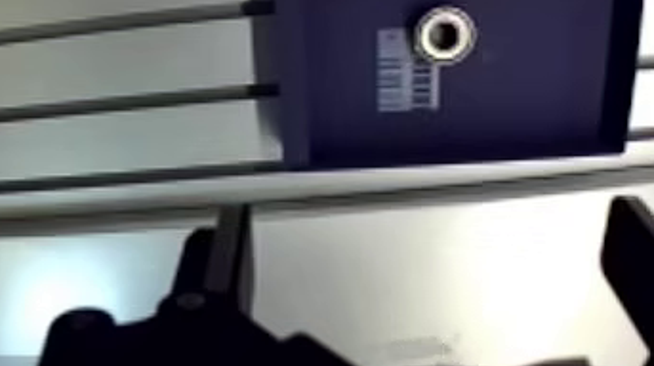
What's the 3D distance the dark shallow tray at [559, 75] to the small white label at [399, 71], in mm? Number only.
100
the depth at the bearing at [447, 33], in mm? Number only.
406
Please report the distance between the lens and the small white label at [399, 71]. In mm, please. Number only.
419
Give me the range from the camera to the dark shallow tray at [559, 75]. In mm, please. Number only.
425
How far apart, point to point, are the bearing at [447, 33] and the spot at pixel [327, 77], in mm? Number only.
73
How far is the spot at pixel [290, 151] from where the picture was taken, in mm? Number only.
414
